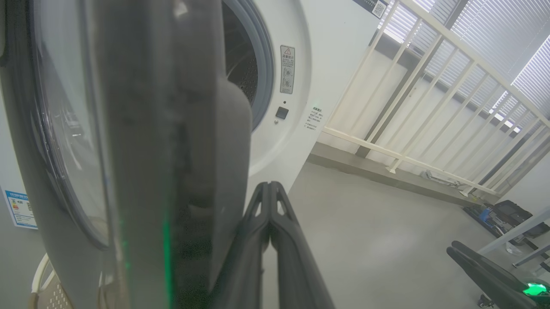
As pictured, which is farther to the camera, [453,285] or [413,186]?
[413,186]

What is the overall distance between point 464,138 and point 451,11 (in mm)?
837

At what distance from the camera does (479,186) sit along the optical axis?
1697 millimetres

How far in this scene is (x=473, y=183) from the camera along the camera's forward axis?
5.524ft

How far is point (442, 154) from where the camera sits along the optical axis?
1.525m

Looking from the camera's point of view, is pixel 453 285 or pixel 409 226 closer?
pixel 453 285

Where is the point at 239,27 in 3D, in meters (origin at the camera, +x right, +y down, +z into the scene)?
(-0.056, -0.197, 0.340)

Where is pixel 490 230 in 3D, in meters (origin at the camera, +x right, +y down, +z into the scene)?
(1.631, 0.612, 1.537)

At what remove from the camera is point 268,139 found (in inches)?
18.17

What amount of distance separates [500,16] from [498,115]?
612 mm

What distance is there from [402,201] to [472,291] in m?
0.577

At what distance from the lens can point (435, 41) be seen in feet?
3.668

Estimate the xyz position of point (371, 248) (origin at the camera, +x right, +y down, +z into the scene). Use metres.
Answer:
(0.402, 0.414, 0.885)

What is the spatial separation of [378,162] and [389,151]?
0.506 feet

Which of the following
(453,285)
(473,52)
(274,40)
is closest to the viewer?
(274,40)

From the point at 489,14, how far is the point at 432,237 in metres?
1.347

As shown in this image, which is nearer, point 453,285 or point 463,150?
point 453,285

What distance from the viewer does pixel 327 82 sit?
40.3 cm

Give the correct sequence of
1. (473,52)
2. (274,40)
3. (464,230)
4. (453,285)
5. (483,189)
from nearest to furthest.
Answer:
(274,40) < (453,285) < (473,52) < (464,230) < (483,189)

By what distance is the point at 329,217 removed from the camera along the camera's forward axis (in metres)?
0.966

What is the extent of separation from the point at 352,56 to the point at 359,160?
1.273 meters

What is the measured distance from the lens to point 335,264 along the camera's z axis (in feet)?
2.432

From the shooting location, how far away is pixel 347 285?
684mm
